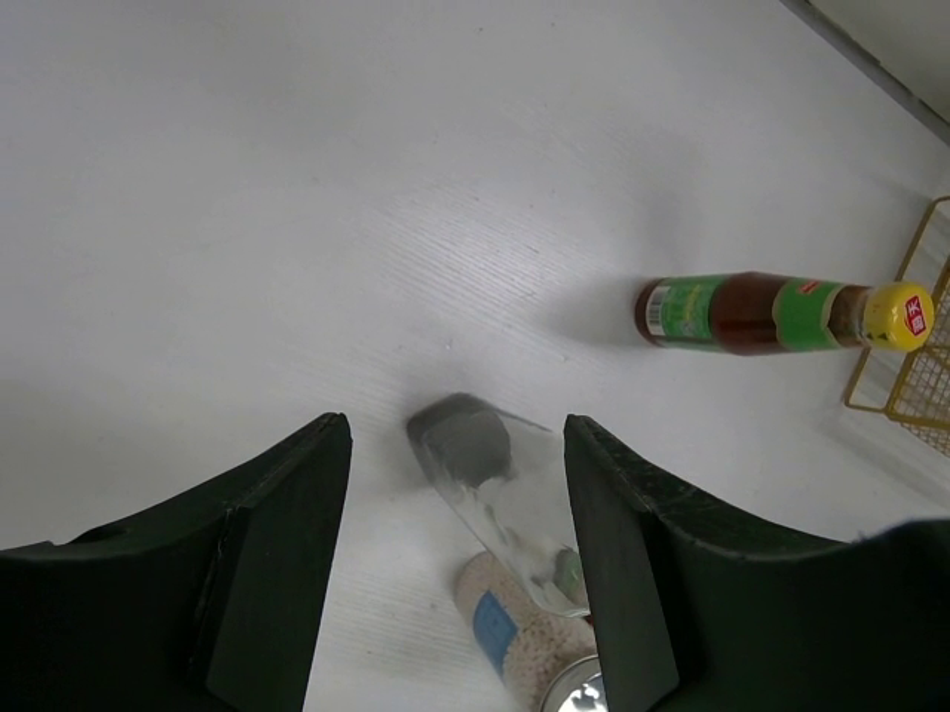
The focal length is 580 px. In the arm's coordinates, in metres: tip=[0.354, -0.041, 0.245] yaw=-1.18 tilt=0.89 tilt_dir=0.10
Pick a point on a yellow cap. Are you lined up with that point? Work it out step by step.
Yellow cap: at (898, 310)
Where the gripper would land if lowered vertically: (347, 372)
Error right in the image: about 0.226 m
Error up in the image: about 0.034 m
Image right, in the arm's axes = (cos(yaw), sin(yaw)) = (cos(-1.18), sin(-1.18)) = (0.381, -0.925)
Image up, in the arm's axes = (-sin(yaw), cos(yaw)) = (0.925, 0.381)
Move = error right * image right + error up * image up = 0.226 * (0.381, -0.925) + 0.034 * (0.925, 0.381) = (0.118, -0.196) m
New position = tip + move = (0.354, -0.041) + (0.118, -0.196) = (0.472, -0.237) m
Distance to move = sqrt(0.118^2 + (-0.196)^2) = 0.229 m
Lined up (within 0.02 m)? 0.229 >= 0.02, so no
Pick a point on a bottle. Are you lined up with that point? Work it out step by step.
Bottle: at (750, 312)
Where the gripper would land if lowered vertically: (347, 372)
Error right in the image: about 0.215 m
Error up in the image: about 0.036 m
Image right, in the arm's axes = (cos(yaw), sin(yaw)) = (cos(-1.18), sin(-1.18)) = (0.381, -0.925)
Image up, in the arm's axes = (-sin(yaw), cos(yaw)) = (0.925, 0.381)
Move = error right * image right + error up * image up = 0.215 * (0.381, -0.925) + 0.036 * (0.925, 0.381) = (0.115, -0.185) m
New position = tip + move = (0.354, -0.041) + (0.115, -0.185) = (0.469, -0.226) m
Distance to move = sqrt(0.115^2 + (-0.185)^2) = 0.218 m
Lined up (within 0.02 m)? 0.218 >= 0.02, so no
